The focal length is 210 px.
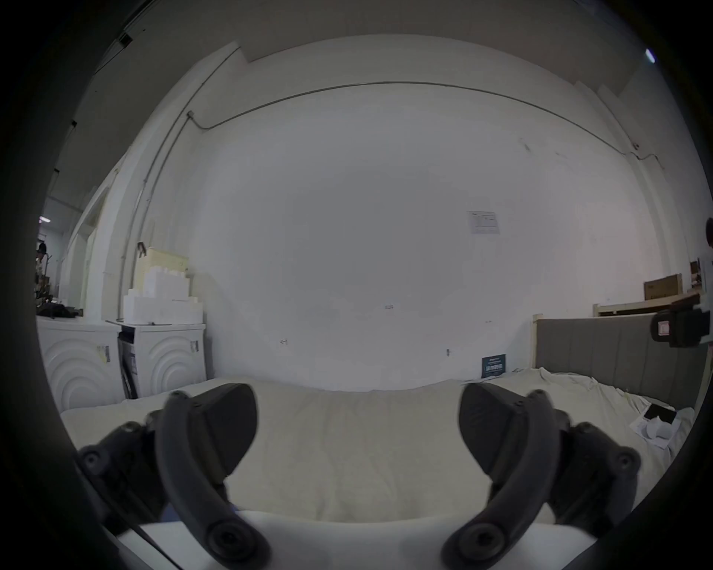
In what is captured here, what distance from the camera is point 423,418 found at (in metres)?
0.677

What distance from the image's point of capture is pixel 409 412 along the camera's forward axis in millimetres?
744

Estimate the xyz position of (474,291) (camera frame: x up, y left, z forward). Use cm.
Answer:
(-3.5, -70.2, 114.3)

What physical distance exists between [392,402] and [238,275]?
1258 millimetres

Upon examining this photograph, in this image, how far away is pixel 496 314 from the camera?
3.628 ft

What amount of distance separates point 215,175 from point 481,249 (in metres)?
2.306

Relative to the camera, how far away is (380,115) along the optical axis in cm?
139.8

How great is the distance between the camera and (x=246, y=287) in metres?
1.316

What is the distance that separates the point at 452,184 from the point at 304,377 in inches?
62.49

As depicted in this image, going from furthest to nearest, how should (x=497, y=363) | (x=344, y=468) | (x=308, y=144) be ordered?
1. (x=308, y=144)
2. (x=497, y=363)
3. (x=344, y=468)

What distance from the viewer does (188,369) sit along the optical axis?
0.977 metres

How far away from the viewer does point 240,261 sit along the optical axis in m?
1.351

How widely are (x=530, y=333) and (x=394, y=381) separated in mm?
937

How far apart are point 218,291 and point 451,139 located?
84.24 inches

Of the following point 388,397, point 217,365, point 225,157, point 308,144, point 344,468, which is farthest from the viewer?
point 225,157

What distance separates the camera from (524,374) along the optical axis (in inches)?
33.66

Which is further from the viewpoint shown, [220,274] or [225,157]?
[225,157]

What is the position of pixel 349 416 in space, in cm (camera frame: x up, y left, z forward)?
(-52.3, 3.1, 74.0)

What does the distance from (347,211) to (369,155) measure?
1.621 ft

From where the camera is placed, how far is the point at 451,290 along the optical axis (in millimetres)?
1161

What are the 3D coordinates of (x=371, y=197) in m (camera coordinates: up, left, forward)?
(0.572, -0.091, 1.294)

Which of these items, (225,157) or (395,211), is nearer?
(395,211)

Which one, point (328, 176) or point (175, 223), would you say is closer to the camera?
point (328, 176)
